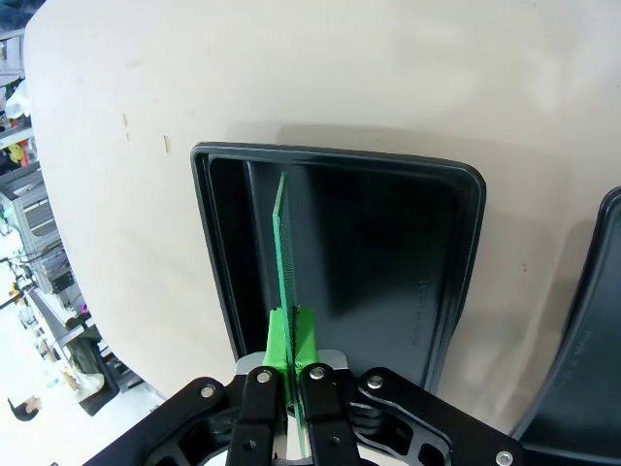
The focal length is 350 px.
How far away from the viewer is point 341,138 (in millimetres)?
158

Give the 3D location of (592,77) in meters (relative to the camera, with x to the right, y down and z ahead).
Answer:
(0.104, -0.060, 0.089)

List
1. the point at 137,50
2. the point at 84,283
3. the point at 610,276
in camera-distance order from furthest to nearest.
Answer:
the point at 84,283 → the point at 137,50 → the point at 610,276

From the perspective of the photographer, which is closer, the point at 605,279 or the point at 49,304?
the point at 605,279

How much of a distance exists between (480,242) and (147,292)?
1.069 feet

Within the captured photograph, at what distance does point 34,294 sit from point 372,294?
232.7cm

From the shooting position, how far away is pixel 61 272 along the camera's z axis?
171.9 centimetres

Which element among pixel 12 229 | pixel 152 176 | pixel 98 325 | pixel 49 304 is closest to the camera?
pixel 152 176

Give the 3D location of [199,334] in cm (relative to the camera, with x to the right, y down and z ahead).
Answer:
(-10.8, 9.1, 31.7)

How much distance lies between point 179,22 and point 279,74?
8.4 cm

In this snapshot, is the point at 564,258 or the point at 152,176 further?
the point at 152,176

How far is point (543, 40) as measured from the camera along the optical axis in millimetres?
94

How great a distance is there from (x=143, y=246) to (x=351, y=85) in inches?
9.85

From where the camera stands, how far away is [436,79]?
0.124 meters

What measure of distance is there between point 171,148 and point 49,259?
1.994 m

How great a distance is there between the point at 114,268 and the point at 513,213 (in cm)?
40.1

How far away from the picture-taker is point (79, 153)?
0.314 meters

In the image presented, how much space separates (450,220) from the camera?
0.144m

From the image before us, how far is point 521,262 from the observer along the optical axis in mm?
135

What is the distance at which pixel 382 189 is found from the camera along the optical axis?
0.511 ft

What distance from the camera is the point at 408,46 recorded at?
0.123 meters

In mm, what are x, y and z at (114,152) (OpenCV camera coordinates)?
(-173, -76, 269)

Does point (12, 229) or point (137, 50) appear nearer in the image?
point (137, 50)
